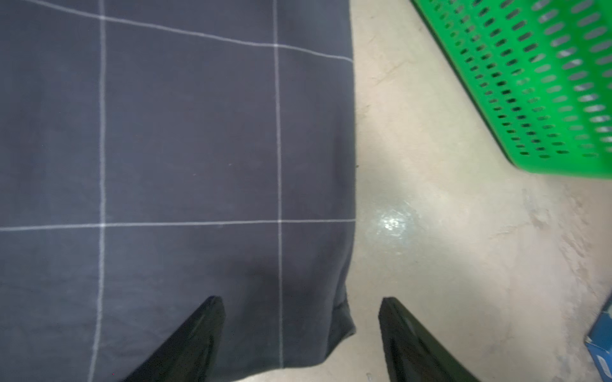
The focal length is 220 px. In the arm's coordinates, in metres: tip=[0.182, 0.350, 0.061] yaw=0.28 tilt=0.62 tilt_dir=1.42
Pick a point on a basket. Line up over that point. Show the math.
Basket: at (528, 52)
Going straight down, the gripper lands at: (284, 282)
Gap right in the picture ≈ 0.153 m
Gap up in the picture ≈ 0.141 m
Picture right, in the arm's axes = (cos(yaw), sin(yaw)) = (cos(0.28), sin(0.28)) = (0.961, 0.276)
Picture up, in the arm's axes = (-sin(yaw), cos(yaw)) = (-0.276, 0.961)
Move = gap right × picture right + gap up × picture up = 0.153 × (0.961, 0.276) + 0.141 × (-0.276, 0.961) = (0.108, 0.178) m
New position = tip + move = (0.182, 0.350) + (0.108, 0.178) = (0.290, 0.528) m
Length of the move = √(0.108² + 0.178²) = 0.208 m
Lined up before the move (within 0.02 m)? 0.208 ≥ 0.02, so no
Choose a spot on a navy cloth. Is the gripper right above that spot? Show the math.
Navy cloth: at (145, 199)
Going straight down, the gripper lands at: (284, 282)
Gap right in the picture ≈ -0.073 m
Gap up in the picture ≈ 0.046 m
Picture right, in the arm's axes = (cos(yaw), sin(yaw)) = (cos(0.28), sin(0.28)) = (0.961, 0.276)
Picture up, in the arm's axes = (-sin(yaw), cos(yaw)) = (-0.276, 0.961)
Move = gap right × picture right + gap up × picture up = -0.073 × (0.961, 0.276) + 0.046 × (-0.276, 0.961) = (-0.083, 0.024) m
New position = tip + move = (0.182, 0.350) + (-0.083, 0.024) = (0.099, 0.374) m
Length of the move = √((-0.083)² + 0.024²) = 0.086 m
Lined up (within 0.02 m)? 0.086 ≥ 0.02, so no
